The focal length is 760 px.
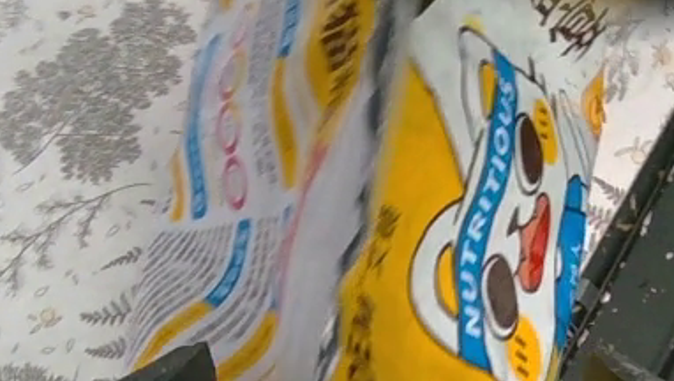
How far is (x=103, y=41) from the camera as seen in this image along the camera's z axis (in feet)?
1.559

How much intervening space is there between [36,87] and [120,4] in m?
0.070

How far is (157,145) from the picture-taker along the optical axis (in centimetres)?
45.3

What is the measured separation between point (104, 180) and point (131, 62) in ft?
0.240

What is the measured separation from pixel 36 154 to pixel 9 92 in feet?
0.140

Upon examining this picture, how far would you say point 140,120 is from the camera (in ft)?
1.505

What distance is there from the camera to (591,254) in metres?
0.412

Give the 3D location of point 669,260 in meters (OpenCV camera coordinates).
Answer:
(0.185, 0.038, 0.405)

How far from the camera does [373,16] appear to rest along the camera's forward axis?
0.180 meters

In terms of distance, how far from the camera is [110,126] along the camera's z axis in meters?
0.459

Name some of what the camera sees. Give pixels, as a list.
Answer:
- bag (449, 279)

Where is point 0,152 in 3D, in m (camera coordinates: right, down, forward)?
(-0.193, -0.021, 0.462)

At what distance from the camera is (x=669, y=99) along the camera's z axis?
1.414ft

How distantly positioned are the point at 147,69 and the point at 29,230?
0.377 feet

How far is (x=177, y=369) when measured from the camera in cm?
12.8
